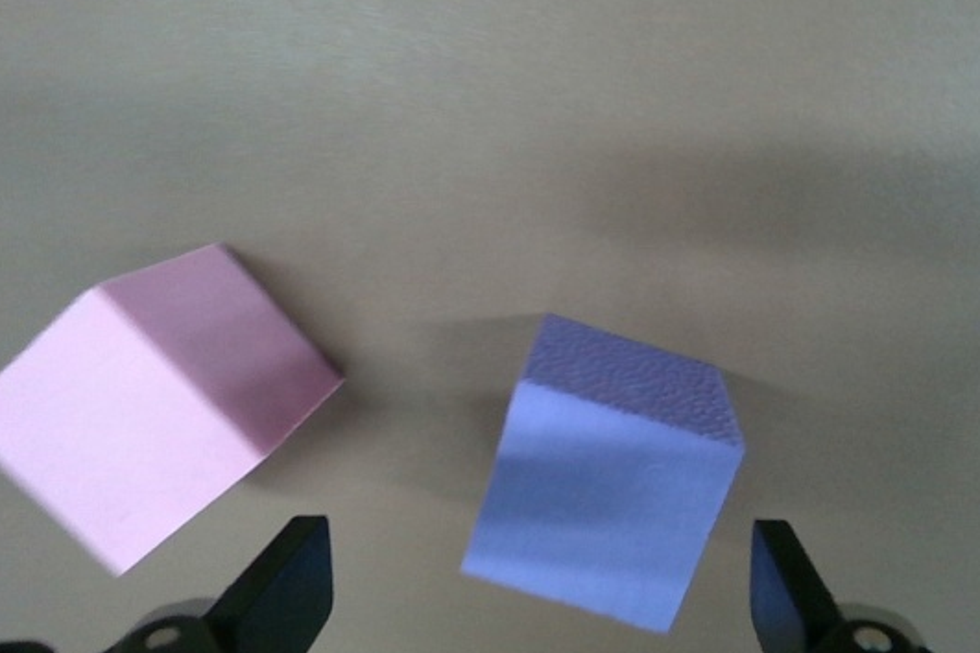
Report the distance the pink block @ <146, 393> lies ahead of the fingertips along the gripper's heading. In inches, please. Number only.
0.9
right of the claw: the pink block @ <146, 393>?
No
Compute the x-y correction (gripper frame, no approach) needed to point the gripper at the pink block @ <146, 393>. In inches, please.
left 4.1; up 1.3
